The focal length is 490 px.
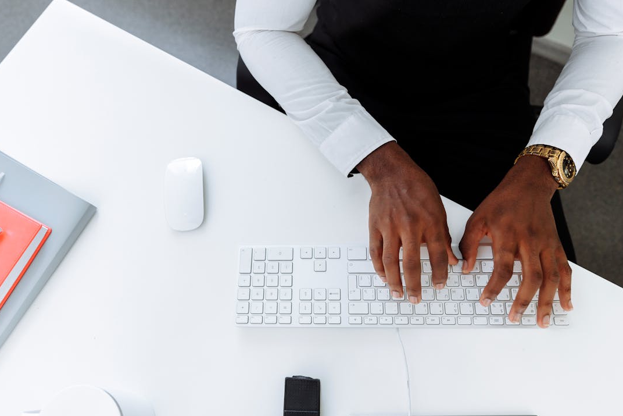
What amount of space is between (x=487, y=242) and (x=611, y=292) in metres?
0.19

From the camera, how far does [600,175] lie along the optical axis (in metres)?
1.59

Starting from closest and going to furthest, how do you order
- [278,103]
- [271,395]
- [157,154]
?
[271,395]
[157,154]
[278,103]

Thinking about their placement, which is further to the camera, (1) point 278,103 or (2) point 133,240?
(1) point 278,103

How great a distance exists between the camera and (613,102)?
0.84m

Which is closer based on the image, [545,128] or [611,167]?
[545,128]

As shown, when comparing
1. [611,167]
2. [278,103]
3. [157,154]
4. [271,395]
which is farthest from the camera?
[611,167]

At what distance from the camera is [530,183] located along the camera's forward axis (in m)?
0.78

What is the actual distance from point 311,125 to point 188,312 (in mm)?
351

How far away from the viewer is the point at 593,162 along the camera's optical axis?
3.03 feet

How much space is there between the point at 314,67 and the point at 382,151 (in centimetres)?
19

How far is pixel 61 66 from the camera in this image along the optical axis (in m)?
0.86

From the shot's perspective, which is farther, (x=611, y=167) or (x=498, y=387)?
(x=611, y=167)

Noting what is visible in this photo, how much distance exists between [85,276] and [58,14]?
49 cm

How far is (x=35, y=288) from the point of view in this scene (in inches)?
28.8

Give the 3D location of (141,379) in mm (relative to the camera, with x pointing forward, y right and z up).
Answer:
(694, -247, -248)

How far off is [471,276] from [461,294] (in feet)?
0.10

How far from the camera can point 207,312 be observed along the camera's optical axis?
725 millimetres

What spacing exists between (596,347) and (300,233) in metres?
0.46

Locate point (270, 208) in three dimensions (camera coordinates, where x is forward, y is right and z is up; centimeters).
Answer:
(78, -7, 0)

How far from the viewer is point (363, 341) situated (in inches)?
27.8

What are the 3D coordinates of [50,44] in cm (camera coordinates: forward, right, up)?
(87, -47, 29)

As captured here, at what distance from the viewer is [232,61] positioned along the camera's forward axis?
1.71 m
